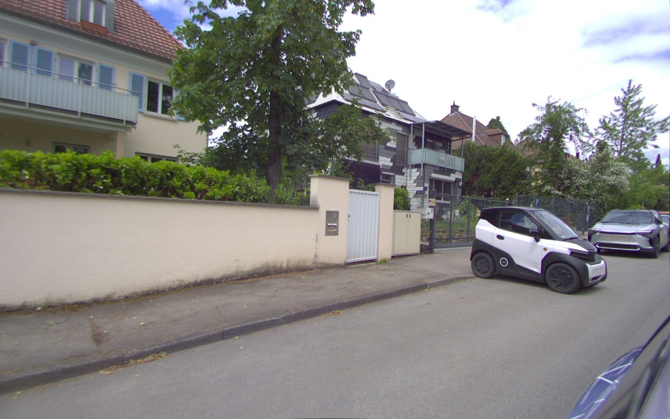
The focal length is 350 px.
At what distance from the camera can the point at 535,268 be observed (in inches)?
267

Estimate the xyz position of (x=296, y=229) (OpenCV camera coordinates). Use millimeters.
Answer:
(-685, 460, 6971)

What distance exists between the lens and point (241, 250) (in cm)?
619

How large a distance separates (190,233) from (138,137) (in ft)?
31.8

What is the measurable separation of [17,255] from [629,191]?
30.4 metres

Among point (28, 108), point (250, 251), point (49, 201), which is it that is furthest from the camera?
point (28, 108)

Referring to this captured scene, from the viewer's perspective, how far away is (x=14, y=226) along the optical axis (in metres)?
4.27

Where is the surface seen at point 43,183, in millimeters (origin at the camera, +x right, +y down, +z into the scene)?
(-4014, -292, 4847)

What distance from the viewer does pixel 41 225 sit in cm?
444

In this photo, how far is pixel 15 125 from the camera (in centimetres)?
1104

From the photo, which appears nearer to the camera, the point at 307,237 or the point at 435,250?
the point at 307,237

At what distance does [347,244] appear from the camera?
7.92m

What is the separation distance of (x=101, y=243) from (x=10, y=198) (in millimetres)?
1115

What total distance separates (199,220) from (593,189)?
24355 millimetres

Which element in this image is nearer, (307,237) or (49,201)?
(49,201)

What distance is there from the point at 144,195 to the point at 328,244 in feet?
12.0

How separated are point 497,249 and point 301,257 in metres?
4.17

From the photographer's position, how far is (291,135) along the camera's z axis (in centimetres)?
857

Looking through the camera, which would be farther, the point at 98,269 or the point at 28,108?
the point at 28,108

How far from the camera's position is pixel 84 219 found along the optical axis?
471 cm

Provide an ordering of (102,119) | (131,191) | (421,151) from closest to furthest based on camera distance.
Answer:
(131,191) → (102,119) → (421,151)

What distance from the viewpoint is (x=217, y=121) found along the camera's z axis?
24.2 ft

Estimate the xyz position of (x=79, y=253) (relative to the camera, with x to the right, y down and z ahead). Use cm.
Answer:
(-340, 63, 470)
